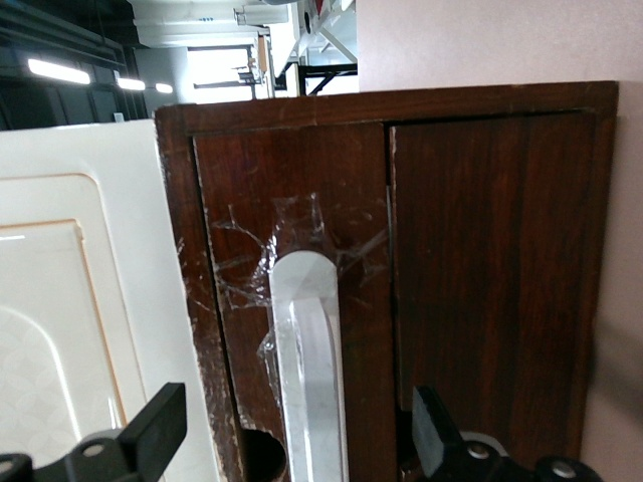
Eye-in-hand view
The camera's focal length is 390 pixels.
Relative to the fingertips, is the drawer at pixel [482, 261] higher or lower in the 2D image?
higher

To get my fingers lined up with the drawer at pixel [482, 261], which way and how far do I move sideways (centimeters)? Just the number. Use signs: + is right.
8.9

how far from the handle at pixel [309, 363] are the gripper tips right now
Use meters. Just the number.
0.015

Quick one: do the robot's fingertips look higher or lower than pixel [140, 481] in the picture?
higher

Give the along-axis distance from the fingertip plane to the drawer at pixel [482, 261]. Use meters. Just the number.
0.032

